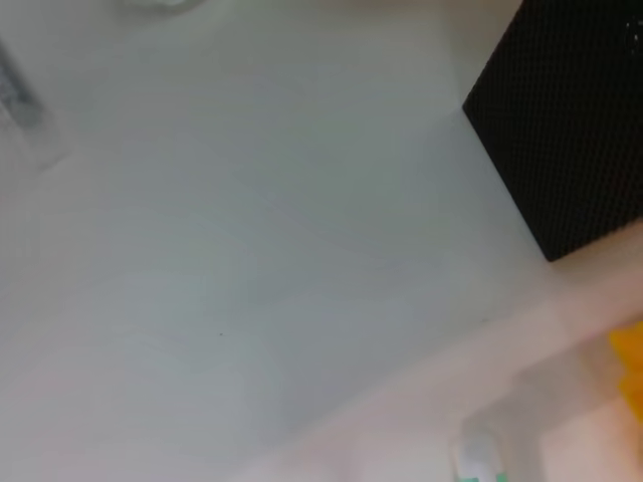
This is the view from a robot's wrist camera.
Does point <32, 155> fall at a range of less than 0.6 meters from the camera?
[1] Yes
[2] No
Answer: [1] Yes
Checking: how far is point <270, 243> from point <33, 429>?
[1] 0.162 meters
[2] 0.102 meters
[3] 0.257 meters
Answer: [2] 0.102 meters
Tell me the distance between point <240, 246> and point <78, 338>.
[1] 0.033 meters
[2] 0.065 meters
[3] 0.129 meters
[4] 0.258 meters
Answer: [2] 0.065 meters
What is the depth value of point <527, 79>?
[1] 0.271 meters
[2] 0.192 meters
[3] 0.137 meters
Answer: [2] 0.192 meters
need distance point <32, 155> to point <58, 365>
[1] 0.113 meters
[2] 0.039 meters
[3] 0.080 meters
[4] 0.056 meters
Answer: [3] 0.080 meters
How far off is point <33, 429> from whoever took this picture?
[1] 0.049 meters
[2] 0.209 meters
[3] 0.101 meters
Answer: [2] 0.209 meters
